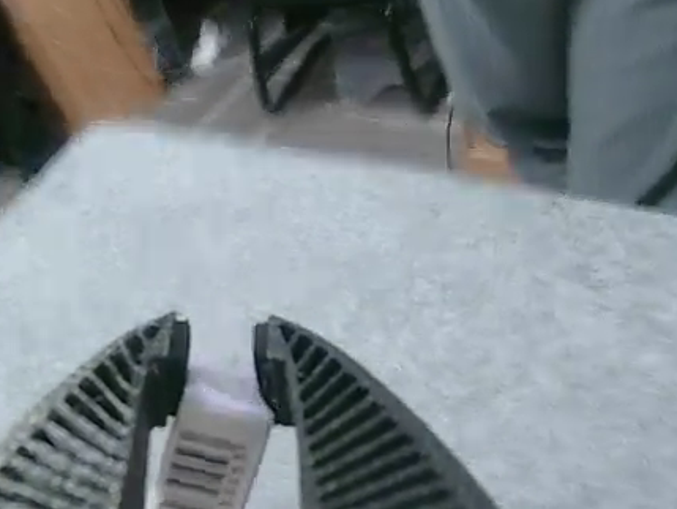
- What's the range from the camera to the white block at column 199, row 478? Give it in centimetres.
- Estimated at 13.2 cm.
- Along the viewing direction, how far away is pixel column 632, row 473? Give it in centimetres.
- It's roughly 36.9 cm from the lens.
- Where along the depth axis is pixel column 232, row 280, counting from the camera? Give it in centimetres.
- 53.9 cm, roughly.
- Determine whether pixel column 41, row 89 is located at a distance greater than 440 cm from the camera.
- No
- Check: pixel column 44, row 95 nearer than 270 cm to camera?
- Yes
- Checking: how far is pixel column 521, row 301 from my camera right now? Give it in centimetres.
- About 46.3 cm.
